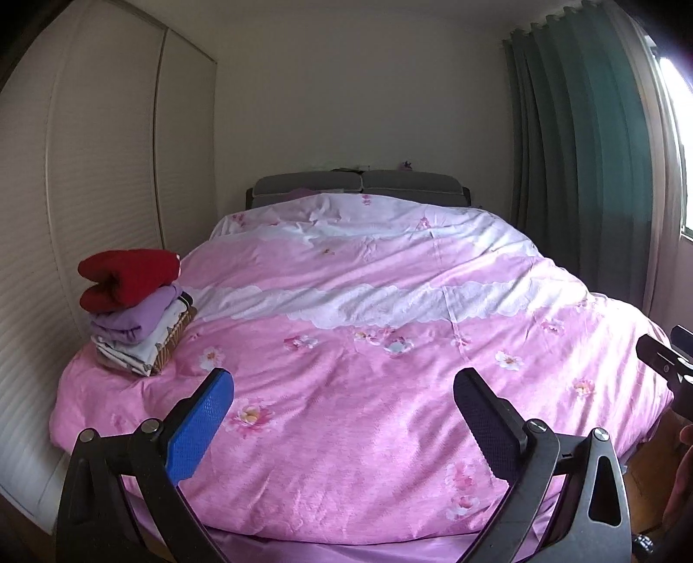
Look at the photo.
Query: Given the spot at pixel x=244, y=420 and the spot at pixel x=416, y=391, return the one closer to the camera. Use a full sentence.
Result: Comparing the spot at pixel x=244, y=420 with the spot at pixel x=416, y=391, the nearer to the camera is the spot at pixel x=244, y=420.
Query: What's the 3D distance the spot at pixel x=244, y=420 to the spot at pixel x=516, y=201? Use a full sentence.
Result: The segment joining the spot at pixel x=244, y=420 and the spot at pixel x=516, y=201 has a length of 274.2 centimetres.
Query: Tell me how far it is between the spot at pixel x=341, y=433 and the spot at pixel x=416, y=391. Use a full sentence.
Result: A string stretched from the spot at pixel x=341, y=433 to the spot at pixel x=416, y=391 would measure 14.2 centimetres.
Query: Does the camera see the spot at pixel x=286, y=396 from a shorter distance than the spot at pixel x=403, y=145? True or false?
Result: true
